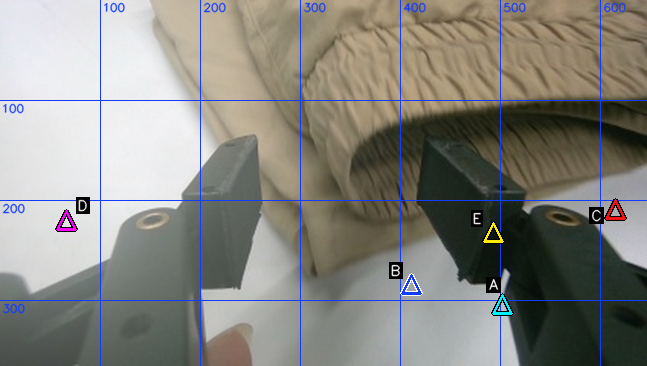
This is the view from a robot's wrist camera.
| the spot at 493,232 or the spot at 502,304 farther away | spot at 502,304 |
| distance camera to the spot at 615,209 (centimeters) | 15 |
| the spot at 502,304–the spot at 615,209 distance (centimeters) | 8 |
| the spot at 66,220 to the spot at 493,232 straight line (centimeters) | 15 |
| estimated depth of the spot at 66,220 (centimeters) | 13 |
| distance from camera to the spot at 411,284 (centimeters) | 13 |
